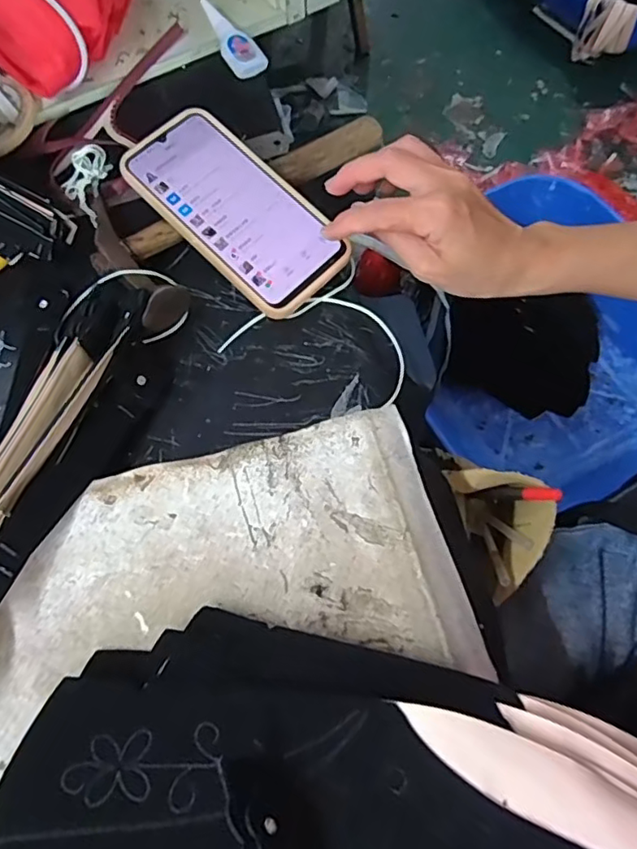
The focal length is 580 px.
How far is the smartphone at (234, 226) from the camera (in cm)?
40.2
